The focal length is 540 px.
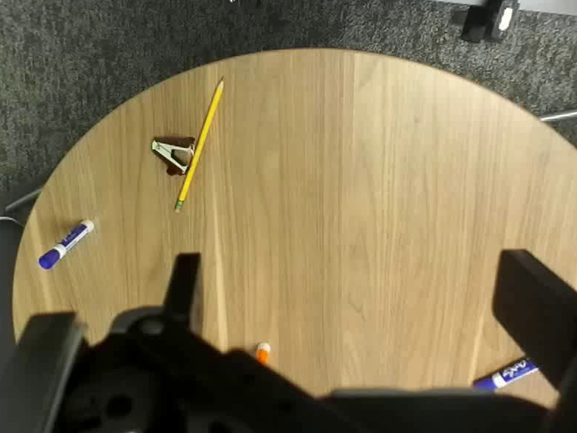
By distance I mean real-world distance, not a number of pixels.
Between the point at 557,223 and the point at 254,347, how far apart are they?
42.8 cm

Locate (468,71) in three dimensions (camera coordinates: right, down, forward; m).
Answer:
(0.432, -0.351, 1.334)

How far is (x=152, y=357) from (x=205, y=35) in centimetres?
138.2

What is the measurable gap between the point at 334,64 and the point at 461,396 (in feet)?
1.895

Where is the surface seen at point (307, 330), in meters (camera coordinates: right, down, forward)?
(0.026, 0.160, 0.760)

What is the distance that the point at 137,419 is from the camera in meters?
0.114

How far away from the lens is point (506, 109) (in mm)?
630

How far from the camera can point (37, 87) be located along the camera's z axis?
4.891ft

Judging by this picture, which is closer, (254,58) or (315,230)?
(254,58)

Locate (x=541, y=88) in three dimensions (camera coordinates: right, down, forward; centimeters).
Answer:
(60.1, -30.4, 132.5)

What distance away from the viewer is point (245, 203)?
2.317 feet

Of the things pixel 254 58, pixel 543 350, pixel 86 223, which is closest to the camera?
pixel 543 350

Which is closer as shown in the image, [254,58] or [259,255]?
[254,58]

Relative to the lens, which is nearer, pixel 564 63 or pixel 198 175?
pixel 198 175

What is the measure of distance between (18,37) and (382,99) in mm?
1222

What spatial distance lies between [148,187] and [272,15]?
79.0 centimetres

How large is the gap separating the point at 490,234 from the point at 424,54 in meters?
0.780

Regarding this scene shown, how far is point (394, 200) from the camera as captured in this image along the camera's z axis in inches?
26.71

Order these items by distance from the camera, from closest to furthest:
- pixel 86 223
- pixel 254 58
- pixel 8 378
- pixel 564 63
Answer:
pixel 8 378, pixel 254 58, pixel 86 223, pixel 564 63

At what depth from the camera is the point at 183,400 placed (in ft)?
0.311

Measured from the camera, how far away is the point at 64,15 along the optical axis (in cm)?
140.7

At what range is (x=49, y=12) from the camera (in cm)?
141.0

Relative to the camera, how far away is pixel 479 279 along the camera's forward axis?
69.9 centimetres
